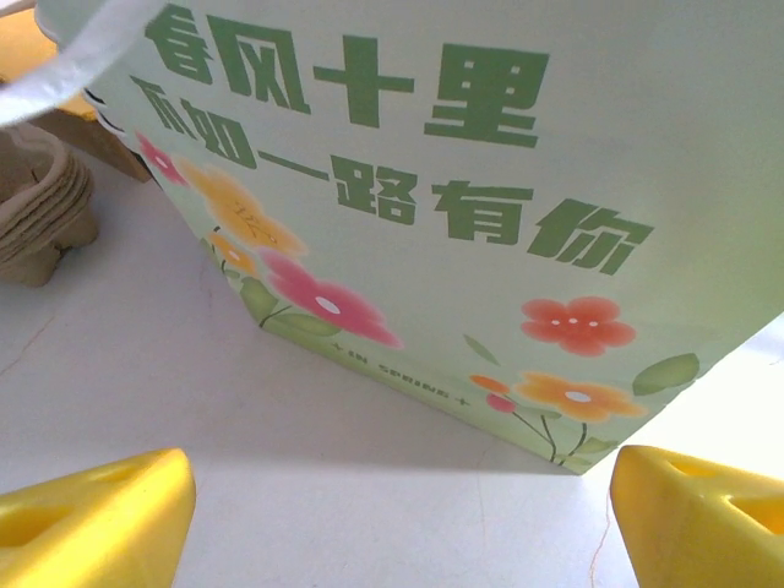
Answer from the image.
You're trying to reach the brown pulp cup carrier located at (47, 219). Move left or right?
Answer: left
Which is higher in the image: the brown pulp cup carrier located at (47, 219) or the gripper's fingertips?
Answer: the brown pulp cup carrier located at (47, 219)
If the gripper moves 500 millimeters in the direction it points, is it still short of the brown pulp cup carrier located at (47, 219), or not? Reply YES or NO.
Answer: NO
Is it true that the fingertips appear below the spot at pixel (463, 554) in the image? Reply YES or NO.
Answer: NO
